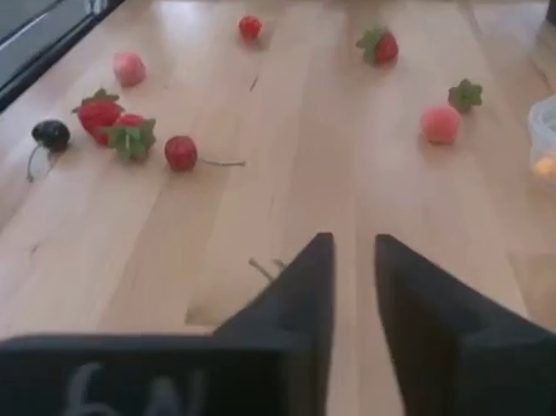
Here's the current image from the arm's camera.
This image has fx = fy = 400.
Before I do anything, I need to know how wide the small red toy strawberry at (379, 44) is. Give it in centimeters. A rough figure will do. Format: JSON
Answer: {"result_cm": 4}
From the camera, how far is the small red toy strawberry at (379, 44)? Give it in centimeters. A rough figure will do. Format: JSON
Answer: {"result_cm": 42}
